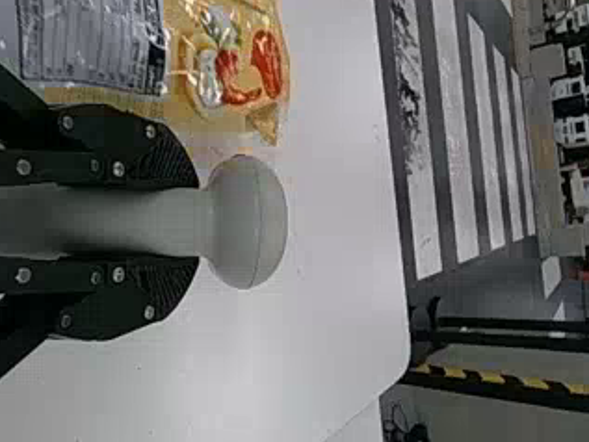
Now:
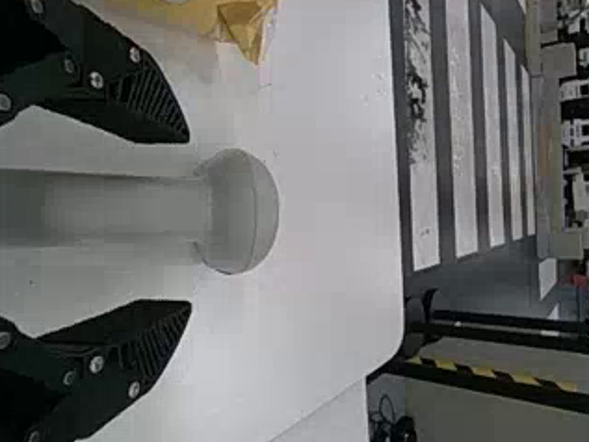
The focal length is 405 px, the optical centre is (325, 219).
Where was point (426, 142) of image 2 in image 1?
[422, 152]
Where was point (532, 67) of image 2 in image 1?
[521, 69]
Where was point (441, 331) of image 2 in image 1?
[447, 338]
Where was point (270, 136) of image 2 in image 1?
[286, 199]
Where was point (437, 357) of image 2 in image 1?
[446, 365]
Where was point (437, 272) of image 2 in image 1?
[440, 279]
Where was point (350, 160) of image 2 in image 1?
[354, 206]
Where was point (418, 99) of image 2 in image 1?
[412, 111]
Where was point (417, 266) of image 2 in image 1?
[420, 275]
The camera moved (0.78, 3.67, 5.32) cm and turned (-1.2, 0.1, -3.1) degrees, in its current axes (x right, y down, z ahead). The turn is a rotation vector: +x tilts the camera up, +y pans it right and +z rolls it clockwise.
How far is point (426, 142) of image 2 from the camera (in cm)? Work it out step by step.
In image 1: (422, 152)
Lens distortion: small
With the camera's turn undone = (422, 152) rotated by (1.2, -0.1, 3.1) degrees = (425, 149)
Parallax in y = 149 − 142 = 7 px, too small to triangulate
Depth by eye ≈ 251.3 cm
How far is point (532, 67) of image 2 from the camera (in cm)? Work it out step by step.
In image 1: (521, 69)
Lens distortion: small
With the camera's turn undone = (521, 69) rotated by (1.2, -0.1, 3.1) degrees = (530, 70)
Parallax in y = 70 − 67 = 3 px, too small to triangulate
Depth by eye ≈ 564.5 cm
